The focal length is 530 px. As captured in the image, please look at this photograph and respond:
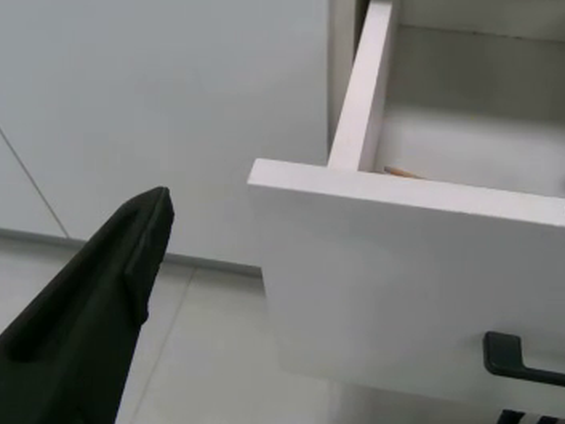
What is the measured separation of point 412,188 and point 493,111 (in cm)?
34.2

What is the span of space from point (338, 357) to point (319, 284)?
9.3cm

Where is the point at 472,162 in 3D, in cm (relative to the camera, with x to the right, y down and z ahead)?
(18.0, -4.7, 47.5)

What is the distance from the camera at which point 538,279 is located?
0.806 ft

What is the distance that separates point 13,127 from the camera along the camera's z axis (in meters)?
0.62

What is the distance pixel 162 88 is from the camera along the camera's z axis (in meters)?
0.52

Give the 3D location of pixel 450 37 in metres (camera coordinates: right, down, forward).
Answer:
(0.199, -0.206, 0.601)

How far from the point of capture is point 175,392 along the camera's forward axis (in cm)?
70.8

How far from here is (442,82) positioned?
0.55m

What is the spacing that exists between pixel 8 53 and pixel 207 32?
213 millimetres

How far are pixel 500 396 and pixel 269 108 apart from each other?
1.061 feet

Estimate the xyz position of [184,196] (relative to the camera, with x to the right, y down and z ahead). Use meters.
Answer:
(-0.113, -0.019, 0.634)

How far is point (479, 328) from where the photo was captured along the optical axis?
291 mm

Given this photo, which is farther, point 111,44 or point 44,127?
point 44,127

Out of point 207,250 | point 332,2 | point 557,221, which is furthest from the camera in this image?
point 207,250

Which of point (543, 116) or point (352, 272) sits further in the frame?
point (543, 116)

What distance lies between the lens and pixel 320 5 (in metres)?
0.42

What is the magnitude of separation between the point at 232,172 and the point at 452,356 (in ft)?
1.10

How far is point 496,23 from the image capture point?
58.7 centimetres

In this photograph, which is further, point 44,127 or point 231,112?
point 44,127

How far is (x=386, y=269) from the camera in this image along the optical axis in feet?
0.87

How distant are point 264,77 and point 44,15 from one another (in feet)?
0.67

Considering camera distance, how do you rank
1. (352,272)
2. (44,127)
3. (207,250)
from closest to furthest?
(352,272), (44,127), (207,250)
